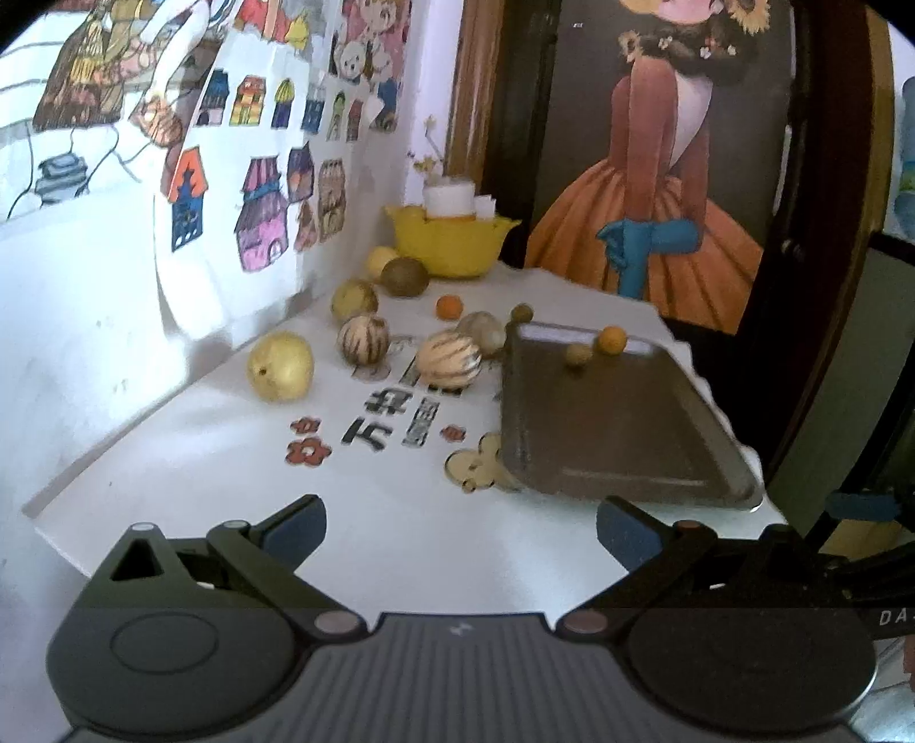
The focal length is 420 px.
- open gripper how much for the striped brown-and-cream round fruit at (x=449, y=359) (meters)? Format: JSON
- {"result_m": 0.053}
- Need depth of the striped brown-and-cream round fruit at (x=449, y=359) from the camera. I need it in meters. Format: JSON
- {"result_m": 0.336}
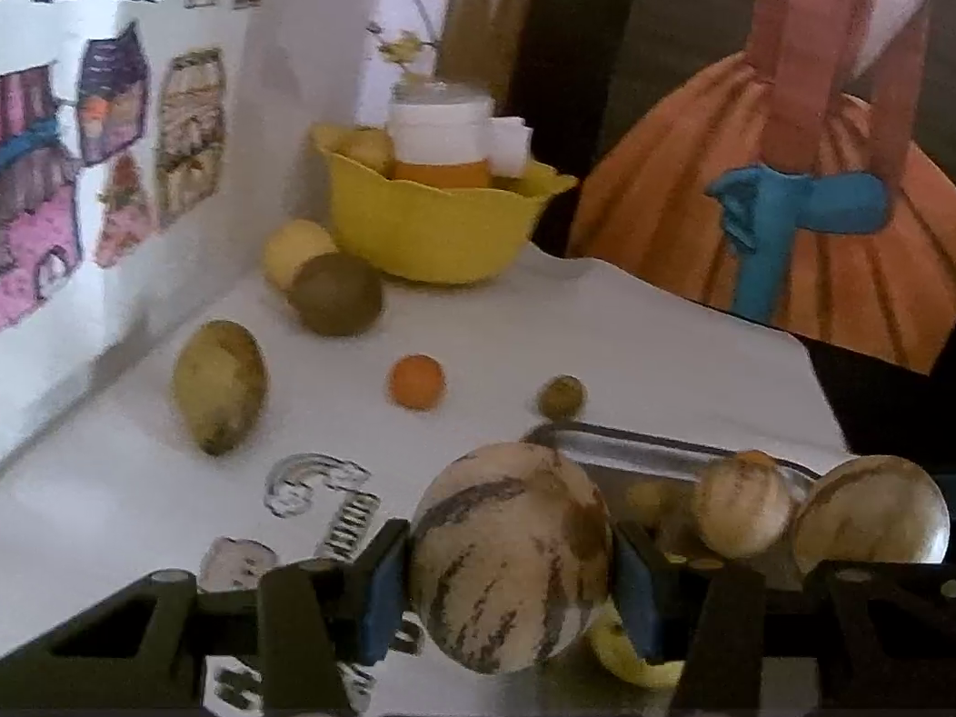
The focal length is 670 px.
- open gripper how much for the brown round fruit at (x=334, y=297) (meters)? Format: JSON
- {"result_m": 0.062}
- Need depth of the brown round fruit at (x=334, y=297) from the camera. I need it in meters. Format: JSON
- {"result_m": 0.427}
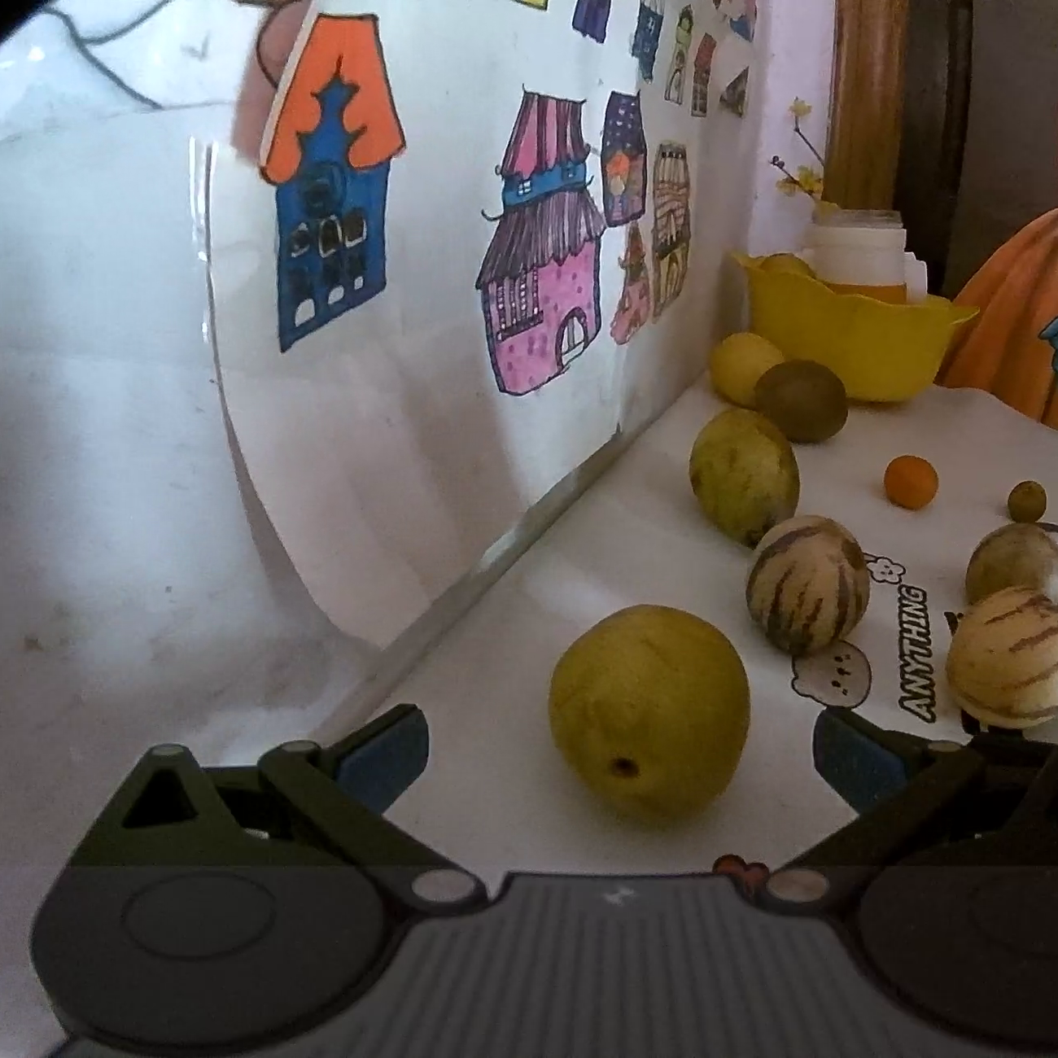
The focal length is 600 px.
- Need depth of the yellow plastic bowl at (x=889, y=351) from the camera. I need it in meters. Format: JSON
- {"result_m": 0.406}
